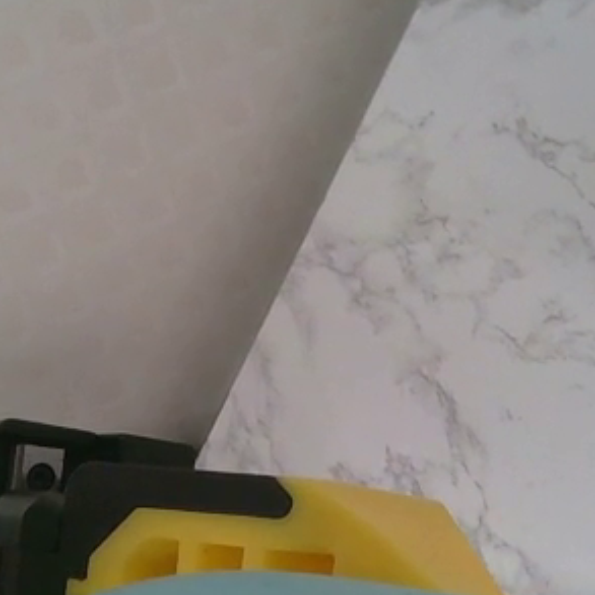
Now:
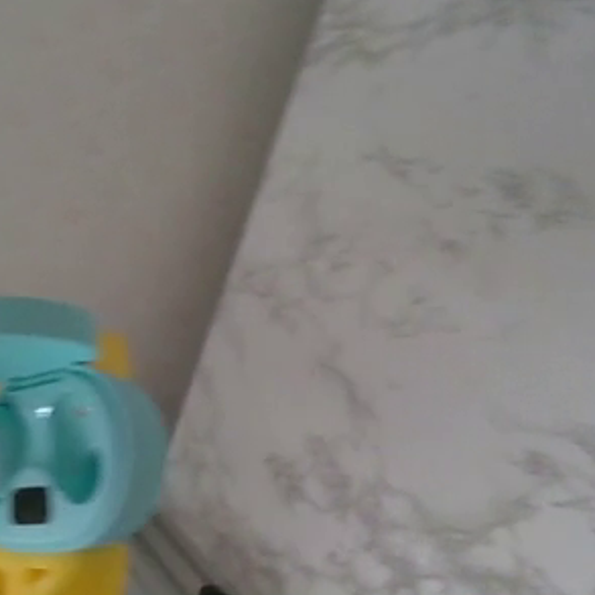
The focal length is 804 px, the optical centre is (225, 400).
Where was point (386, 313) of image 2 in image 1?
[509, 326]
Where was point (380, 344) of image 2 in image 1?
[498, 362]
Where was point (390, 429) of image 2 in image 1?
[502, 468]
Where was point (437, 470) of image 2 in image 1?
[563, 531]
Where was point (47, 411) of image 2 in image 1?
moved
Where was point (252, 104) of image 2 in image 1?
[349, 43]
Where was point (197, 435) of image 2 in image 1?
[249, 423]
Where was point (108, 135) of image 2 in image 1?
[182, 64]
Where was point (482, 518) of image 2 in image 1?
out of view
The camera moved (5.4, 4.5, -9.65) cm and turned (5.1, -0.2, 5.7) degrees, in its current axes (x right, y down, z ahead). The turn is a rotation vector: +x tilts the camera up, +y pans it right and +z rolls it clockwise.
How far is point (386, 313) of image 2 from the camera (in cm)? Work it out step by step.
In image 1: (509, 326)
Lens distortion: small
With the camera's turn undone = (509, 326) rotated by (-5.1, 0.2, -5.7) degrees = (505, 370)
Parallax in x = 505 - 386 = 119 px
Pixels from centre = 505 - 225 = 280 px
Depth = (focal length × move right - pixels from centre × move ahead) / parallax = (804 × 5.4 - 280 × (-9.65)) / 119 = (4341.6 - (-2702)) / 119 = 7043.6 / 119 = 59.2 cm
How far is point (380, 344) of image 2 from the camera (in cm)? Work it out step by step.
In image 1: (498, 362)
Lens distortion: small
With the camera's turn undone = (498, 362) rotated by (-5.1, 0.2, -5.7) degrees = (499, 406)
Parallax in x = 499 - 380 = 119 px
Pixels from centre = 499 - 225 = 274 px
Depth = (focal length × move right - pixels from centre × move ahead) / parallax = (804 × 5.4 - 274 × (-9.65)) / 119 = (4341.6 - (-2644.1)) / 119 = 6985.7 / 119 = 58.7 cm
